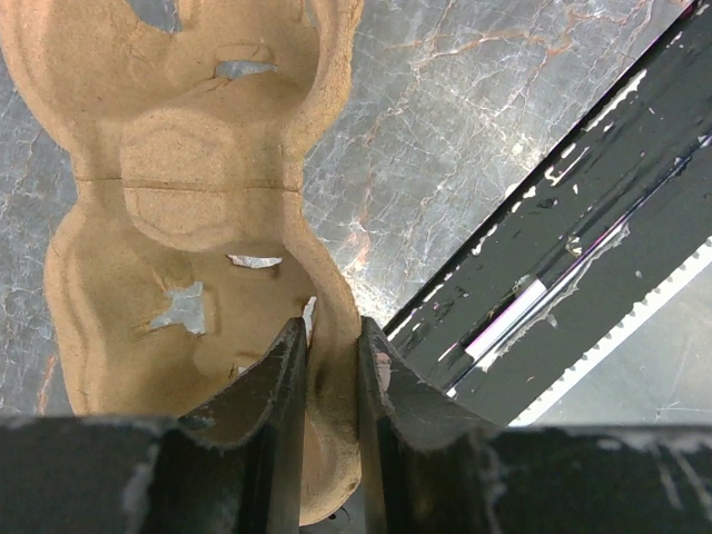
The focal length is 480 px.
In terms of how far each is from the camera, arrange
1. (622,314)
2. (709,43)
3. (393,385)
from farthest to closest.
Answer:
(622,314), (709,43), (393,385)

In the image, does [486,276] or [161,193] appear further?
[486,276]

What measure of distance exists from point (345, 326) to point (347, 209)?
0.190m

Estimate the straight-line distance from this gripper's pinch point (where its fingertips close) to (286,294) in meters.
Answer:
0.022

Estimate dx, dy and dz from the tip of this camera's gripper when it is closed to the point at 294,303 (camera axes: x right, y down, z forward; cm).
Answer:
(-1.3, -0.7, 1.2)

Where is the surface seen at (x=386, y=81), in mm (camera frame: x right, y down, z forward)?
(18, -111, 290)

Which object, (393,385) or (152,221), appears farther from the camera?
(152,221)

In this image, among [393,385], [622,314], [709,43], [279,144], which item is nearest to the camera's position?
[393,385]

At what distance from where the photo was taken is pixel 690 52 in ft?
0.952

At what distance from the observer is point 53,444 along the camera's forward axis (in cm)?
3.2

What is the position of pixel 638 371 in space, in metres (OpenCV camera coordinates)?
(0.200, 0.074, 0.348)

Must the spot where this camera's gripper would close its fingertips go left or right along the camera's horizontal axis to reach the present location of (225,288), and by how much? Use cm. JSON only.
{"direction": "left", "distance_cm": 3.8}

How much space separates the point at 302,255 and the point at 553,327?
26.2 centimetres

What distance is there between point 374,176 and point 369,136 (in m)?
0.025

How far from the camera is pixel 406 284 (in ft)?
1.073

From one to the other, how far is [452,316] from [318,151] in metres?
0.143

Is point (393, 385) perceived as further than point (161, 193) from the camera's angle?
No

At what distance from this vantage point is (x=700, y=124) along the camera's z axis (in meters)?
0.301

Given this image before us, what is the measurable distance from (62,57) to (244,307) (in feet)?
0.302

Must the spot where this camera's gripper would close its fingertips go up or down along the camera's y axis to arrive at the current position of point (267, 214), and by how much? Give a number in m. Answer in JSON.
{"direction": "up", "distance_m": 0.033}

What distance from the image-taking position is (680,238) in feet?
1.050

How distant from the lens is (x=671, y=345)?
343mm

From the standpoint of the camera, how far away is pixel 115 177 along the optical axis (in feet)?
0.448

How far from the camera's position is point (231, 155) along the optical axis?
11.6 centimetres

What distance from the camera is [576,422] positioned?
35.9 cm

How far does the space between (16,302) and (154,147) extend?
280 mm

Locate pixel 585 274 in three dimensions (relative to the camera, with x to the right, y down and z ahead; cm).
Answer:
(15.3, 0.5, 32.6)
